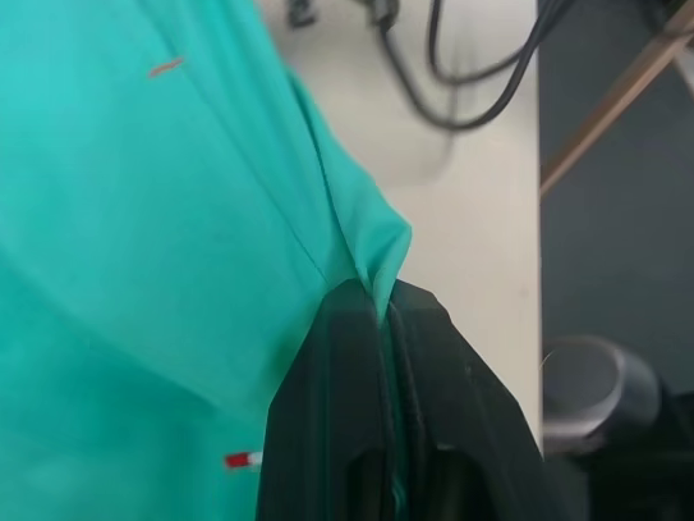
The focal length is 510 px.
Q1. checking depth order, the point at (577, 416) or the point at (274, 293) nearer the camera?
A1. point at (274, 293)

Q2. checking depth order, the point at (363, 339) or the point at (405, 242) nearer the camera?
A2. point at (363, 339)

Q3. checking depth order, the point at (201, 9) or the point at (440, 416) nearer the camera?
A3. point at (440, 416)

